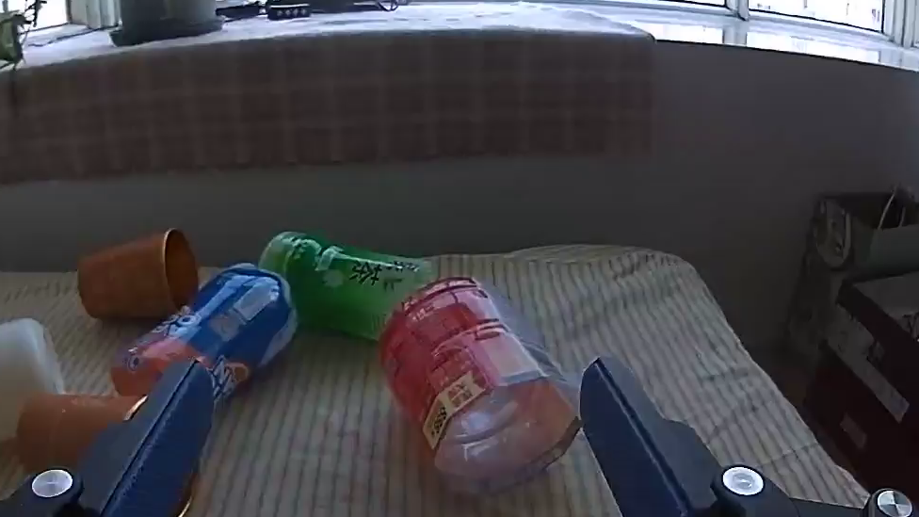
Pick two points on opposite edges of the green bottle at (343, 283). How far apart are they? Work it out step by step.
Physical size: about 5.8 cm
Edge pixels: (333, 331), (351, 248)
Apparent size = sqrt((351 - 333)^2 + (331 - 248)^2) = 85 px
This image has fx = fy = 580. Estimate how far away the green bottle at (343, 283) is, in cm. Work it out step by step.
Distance = focal length * physical size / apparent size = 580 * 5.8 / 85 = 39.6 cm
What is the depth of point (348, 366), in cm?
37.3
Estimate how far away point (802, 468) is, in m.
0.246
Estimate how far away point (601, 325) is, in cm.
39.2
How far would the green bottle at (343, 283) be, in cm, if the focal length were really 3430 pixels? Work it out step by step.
Distance = focal length * physical size / apparent size = 3430 * 5.8 / 85 = 234.0 cm
